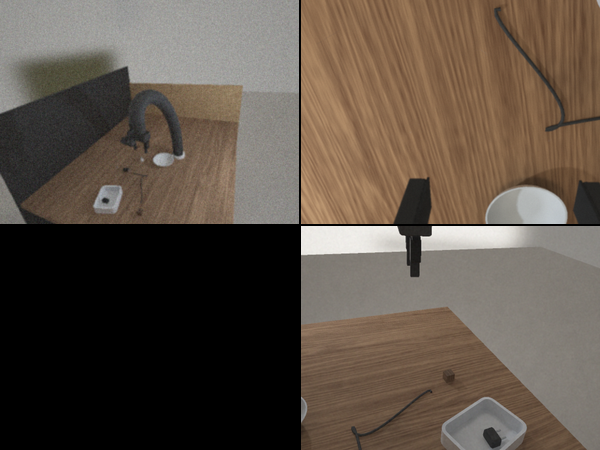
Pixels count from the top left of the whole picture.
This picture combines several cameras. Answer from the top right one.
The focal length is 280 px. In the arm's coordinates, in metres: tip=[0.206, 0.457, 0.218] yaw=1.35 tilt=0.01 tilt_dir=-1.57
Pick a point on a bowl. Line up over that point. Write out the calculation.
Bowl: at (526, 207)
Spot straight below the gripper: (489, 42)
Offset right in the picture ≈ 0.074 m
Offset up in the picture ≈ -0.291 m
Picture right, in the arm's axes = (cos(yaw), sin(yaw)) = (cos(1.35), sin(1.35)) = (0.219, 0.976)
Picture up, in the arm's axes = (-sin(yaw), cos(yaw)) = (-0.976, 0.219)
Move = offset right * picture right + offset up * picture up = 0.074 * (0.219, 0.976) + (-0.291) * (-0.976, 0.219) = (0.300, 0.008) m
Target = tip + move = (0.206, 0.457) + (0.300, 0.008) = (0.506, 0.465) m
Length of the move = sqrt(0.300^2 + 0.008^2) = 0.300 m
Lined up before moving (within 0.02 m)? 0.300 >= 0.02, so no
